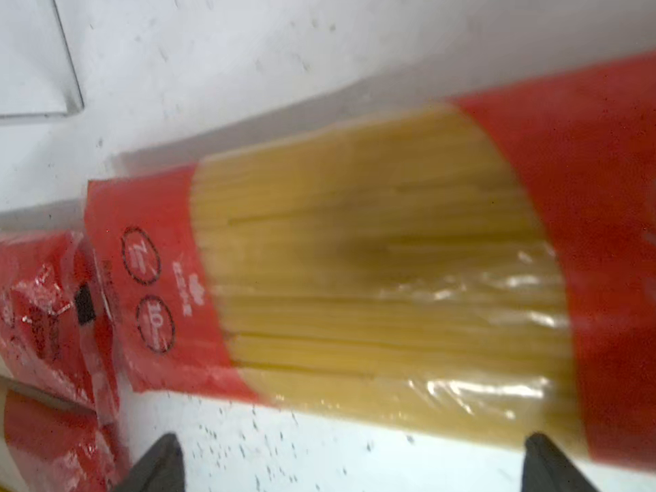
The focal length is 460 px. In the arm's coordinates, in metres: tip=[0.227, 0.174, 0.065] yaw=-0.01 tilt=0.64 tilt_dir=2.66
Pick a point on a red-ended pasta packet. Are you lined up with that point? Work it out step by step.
Red-ended pasta packet: pixel (411, 273)
Going straight down, the gripper lands at: (417, 378)
Error right in the image ≈ -0.002 m
Error up in the image ≈ 0.027 m
Image right, in the arm's axes = (cos(yaw), sin(yaw)) = (cos(-0.01), sin(-0.01)) = (1.000, -0.010)
Image up, in the arm's axes = (-sin(yaw), cos(yaw)) = (0.010, 1.000)
Move = error right × image right + error up × image up = -0.002 × (1.000, -0.010) + 0.027 × (0.010, 1.000) = (-0.002, 0.027) m
Goal = tip + move = (0.227, 0.174) + (-0.002, 0.027) = (0.225, 0.201) m
Distance to move = √((-0.002)² + 0.027²) = 0.027 m
Lined up (within 0.02 m)? 0.027 ≥ 0.02, so no
